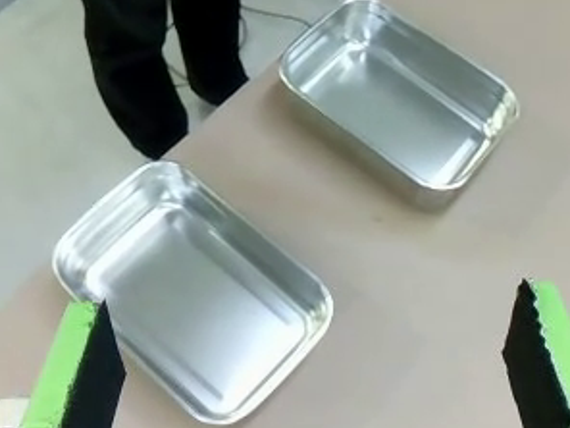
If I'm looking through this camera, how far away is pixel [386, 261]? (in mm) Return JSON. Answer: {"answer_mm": 551}
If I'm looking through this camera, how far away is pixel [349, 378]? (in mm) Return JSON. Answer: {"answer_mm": 510}
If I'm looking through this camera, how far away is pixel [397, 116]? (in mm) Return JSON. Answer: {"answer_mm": 603}
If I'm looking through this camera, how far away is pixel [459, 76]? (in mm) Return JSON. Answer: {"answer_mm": 583}
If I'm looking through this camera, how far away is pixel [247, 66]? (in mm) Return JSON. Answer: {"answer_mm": 1719}
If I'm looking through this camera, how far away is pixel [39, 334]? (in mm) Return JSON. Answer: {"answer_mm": 510}
